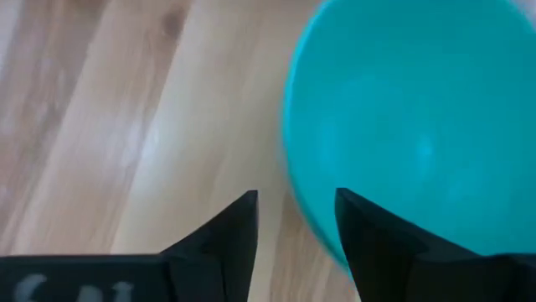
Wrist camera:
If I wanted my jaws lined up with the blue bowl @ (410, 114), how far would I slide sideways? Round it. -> 0.08 metres to the right
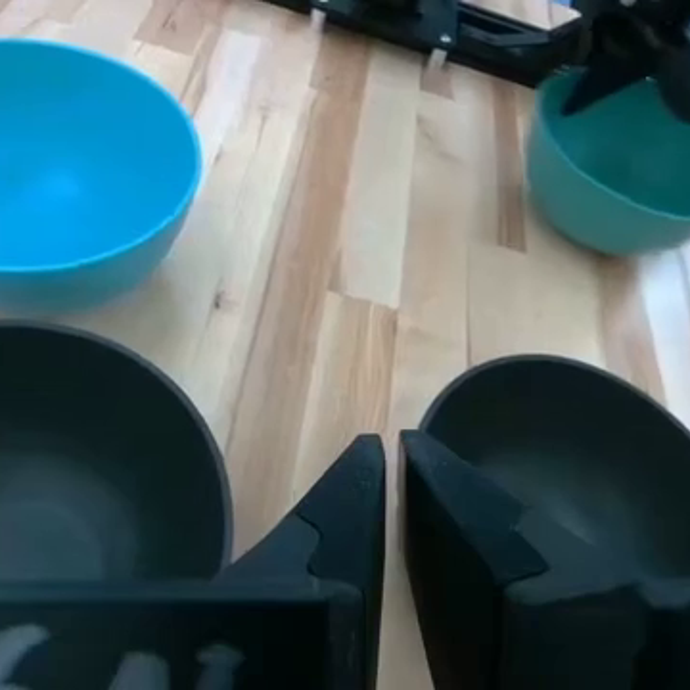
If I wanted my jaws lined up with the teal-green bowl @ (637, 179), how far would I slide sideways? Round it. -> 0.22 metres to the right
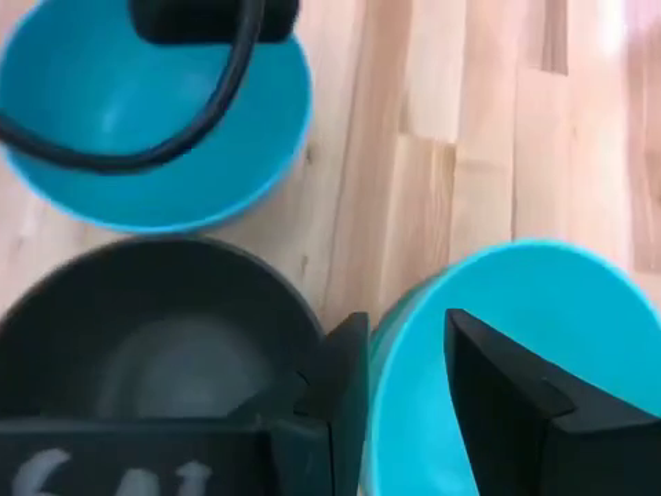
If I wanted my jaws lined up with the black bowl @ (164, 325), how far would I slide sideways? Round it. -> 0.12 metres to the left
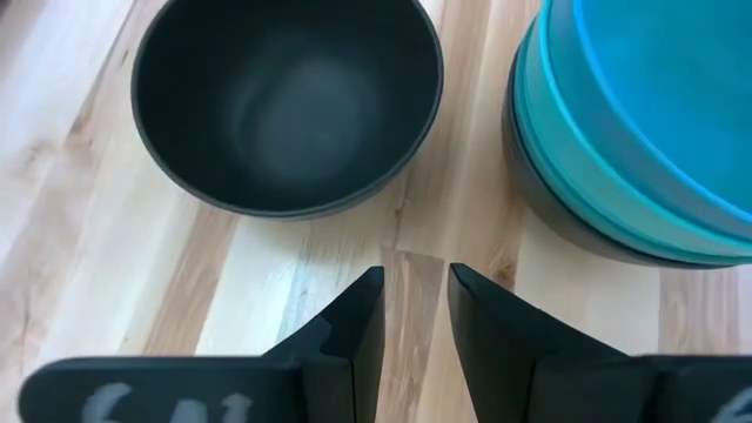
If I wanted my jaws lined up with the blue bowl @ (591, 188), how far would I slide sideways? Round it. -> 0.07 metres to the right
